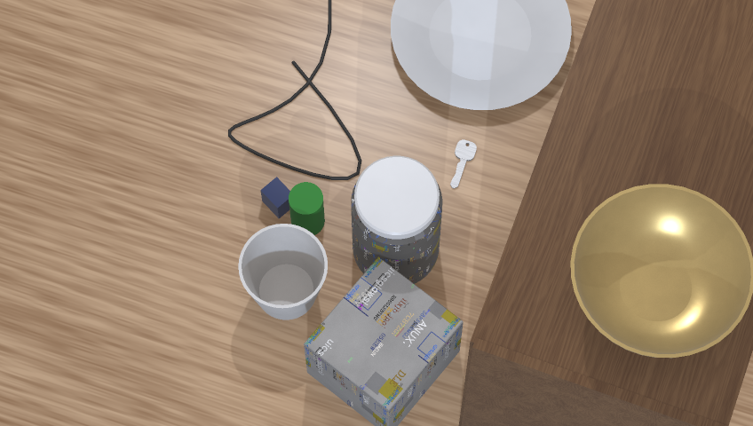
range point 280,187 to the box at 383,345: 0.7 ft
the block at 276,197 distance from viewpoint: 6.8 ft
range the block at 276,197 to the cup at 283,270: 0.2 ft
distance camera to the cup at 283,270: 6.8 ft
point 527,312 → point 342,314 length: 0.8 ft
depth to point 342,314: 6.4 ft
